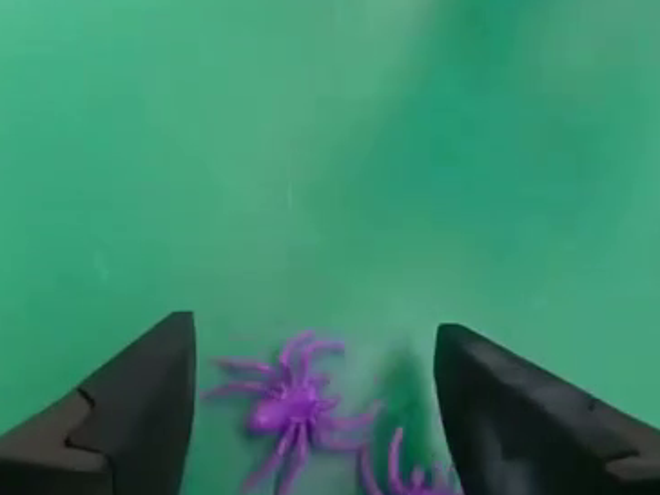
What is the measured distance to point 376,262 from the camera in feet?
0.462

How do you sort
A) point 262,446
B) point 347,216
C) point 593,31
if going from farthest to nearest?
1. point 593,31
2. point 347,216
3. point 262,446

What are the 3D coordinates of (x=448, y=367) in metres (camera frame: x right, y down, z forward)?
(0.019, 0.020, 0.102)

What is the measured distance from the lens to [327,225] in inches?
5.60

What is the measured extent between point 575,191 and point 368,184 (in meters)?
0.056

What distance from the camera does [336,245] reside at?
14.1cm

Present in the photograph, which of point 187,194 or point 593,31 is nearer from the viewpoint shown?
point 187,194

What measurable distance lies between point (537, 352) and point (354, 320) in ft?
0.140

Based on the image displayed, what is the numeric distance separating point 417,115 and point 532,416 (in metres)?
0.102

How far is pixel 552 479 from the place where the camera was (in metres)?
0.074

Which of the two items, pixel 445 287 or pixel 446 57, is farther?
pixel 446 57

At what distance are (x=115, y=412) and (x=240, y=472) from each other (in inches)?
2.13

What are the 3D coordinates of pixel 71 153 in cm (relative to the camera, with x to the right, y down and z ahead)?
(-6.3, -2.3, 13.7)

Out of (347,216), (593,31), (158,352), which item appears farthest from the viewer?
(593,31)

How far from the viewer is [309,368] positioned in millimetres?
126

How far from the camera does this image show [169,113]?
0.147 m

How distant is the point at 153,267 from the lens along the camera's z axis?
129 millimetres

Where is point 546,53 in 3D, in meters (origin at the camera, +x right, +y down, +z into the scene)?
(0.062, -0.057, 0.180)

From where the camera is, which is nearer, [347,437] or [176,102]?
[347,437]

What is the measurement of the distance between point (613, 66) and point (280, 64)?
99mm

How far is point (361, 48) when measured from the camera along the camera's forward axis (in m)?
0.168

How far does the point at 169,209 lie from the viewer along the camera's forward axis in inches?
5.36
